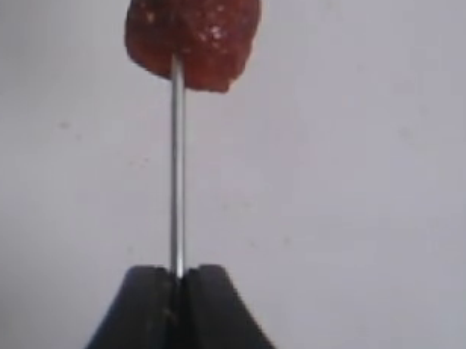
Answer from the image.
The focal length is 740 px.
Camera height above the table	0.169 m.
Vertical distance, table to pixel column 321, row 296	0.000 m.
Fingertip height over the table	0.050 m.
